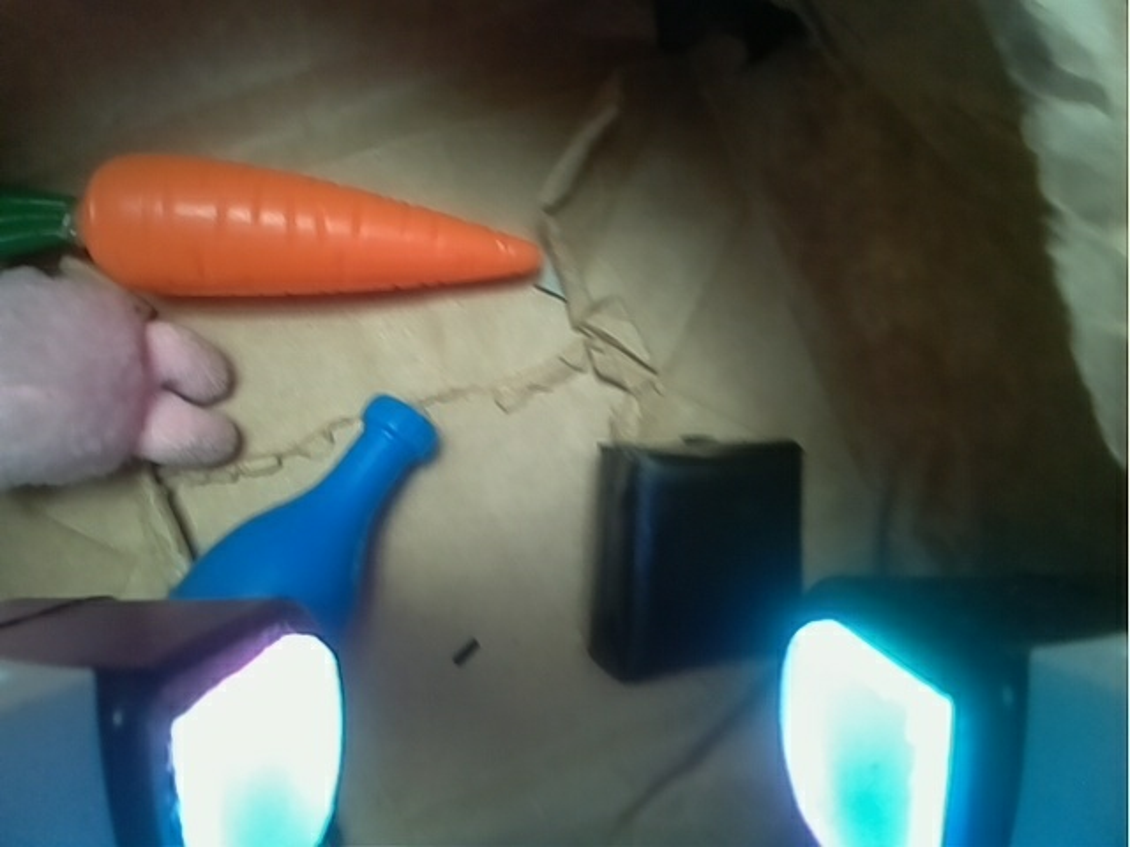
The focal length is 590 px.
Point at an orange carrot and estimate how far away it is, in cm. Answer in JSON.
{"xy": [292, 226], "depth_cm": 11.6}
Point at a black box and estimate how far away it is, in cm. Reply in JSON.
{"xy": [694, 553], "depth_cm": 11.3}
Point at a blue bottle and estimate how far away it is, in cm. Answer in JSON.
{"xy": [292, 537], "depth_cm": 11.0}
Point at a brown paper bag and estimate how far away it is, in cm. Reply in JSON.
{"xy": [528, 106], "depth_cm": 13.8}
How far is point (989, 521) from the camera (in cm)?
11.6
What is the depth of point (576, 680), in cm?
13.8
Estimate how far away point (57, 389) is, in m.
0.099
